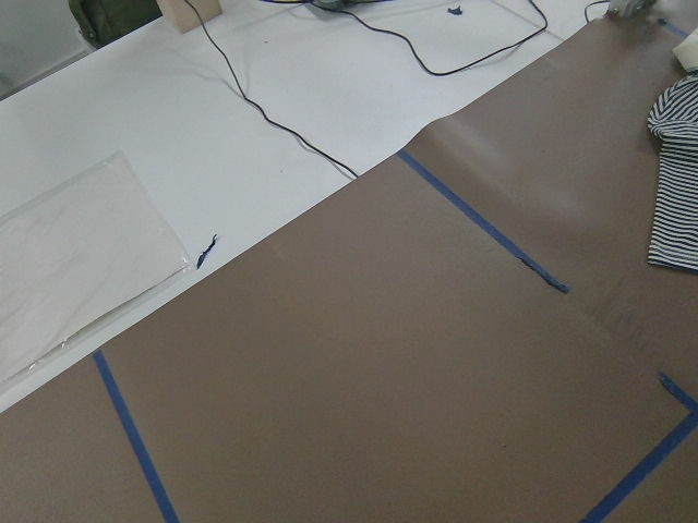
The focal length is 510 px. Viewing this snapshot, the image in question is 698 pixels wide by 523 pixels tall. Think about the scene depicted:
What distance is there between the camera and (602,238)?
516 mm

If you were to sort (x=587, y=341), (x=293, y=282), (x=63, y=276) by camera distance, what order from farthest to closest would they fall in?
1. (x=63, y=276)
2. (x=293, y=282)
3. (x=587, y=341)

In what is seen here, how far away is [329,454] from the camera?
44.1 centimetres

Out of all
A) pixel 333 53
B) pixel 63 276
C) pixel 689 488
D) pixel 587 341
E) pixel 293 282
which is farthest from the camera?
pixel 333 53

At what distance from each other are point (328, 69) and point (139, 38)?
412 mm

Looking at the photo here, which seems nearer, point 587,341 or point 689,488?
point 689,488

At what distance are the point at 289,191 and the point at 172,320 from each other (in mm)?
286

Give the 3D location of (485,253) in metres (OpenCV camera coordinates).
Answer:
(0.141, -0.012, 0.525)

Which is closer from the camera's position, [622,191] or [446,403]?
[446,403]

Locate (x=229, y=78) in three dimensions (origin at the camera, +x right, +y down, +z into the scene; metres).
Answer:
(-0.212, -0.328, 0.896)

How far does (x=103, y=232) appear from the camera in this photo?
747 mm

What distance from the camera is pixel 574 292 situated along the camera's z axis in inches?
19.27

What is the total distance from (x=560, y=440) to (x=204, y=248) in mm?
503

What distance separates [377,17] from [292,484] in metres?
0.820

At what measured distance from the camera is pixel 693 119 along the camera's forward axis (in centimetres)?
57.2

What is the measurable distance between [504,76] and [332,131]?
0.953ft

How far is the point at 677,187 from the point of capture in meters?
0.534

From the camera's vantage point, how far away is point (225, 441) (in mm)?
460

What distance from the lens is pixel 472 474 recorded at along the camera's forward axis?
41.8 centimetres

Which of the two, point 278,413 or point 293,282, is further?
point 293,282

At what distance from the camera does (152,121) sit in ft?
2.832

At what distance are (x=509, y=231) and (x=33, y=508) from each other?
1.721ft

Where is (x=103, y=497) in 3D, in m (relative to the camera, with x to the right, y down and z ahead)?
(-0.218, 0.207, 0.447)
